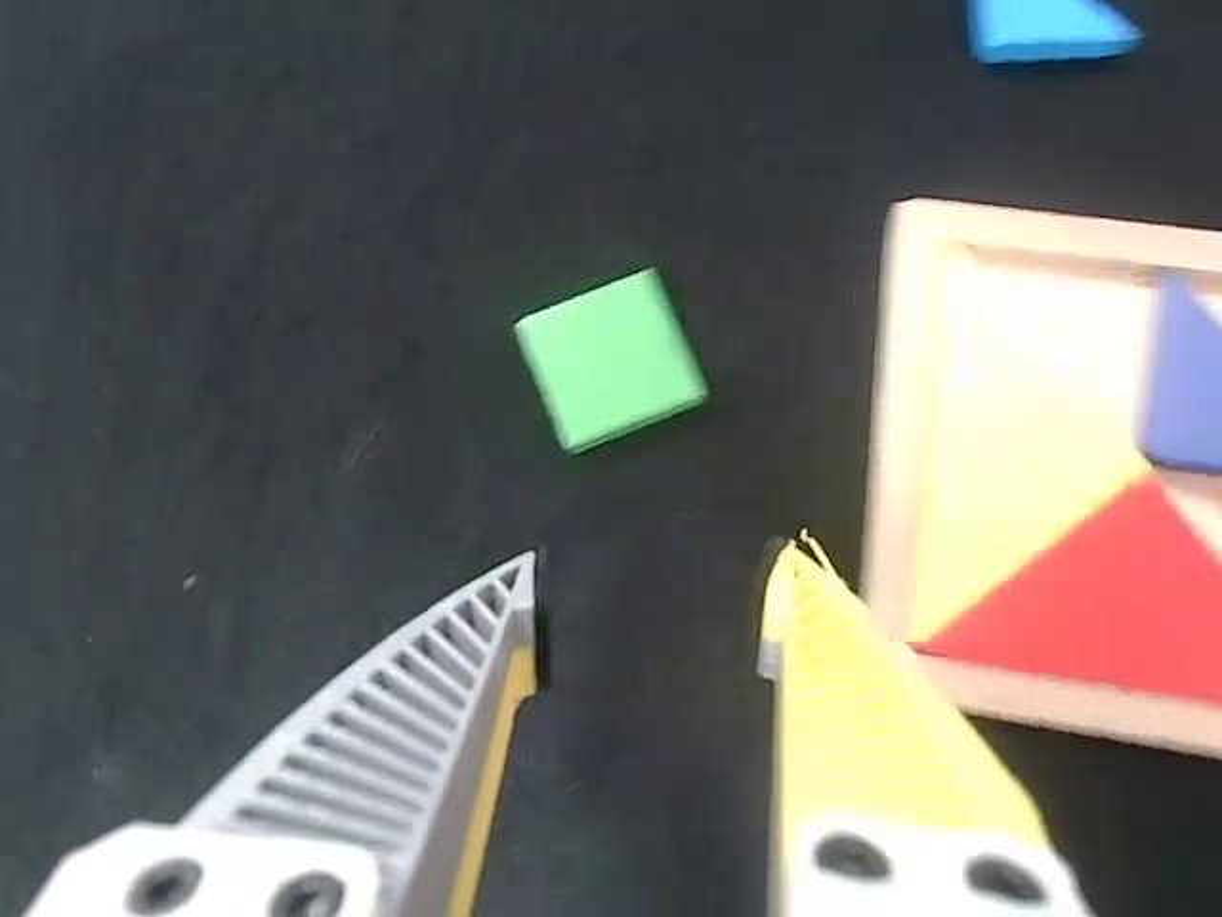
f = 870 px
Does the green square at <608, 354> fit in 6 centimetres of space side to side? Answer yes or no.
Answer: Yes
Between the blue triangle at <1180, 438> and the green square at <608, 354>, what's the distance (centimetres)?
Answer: Around 14 centimetres
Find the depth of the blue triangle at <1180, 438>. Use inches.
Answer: Around 8 inches
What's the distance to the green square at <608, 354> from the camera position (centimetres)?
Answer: Around 21 centimetres
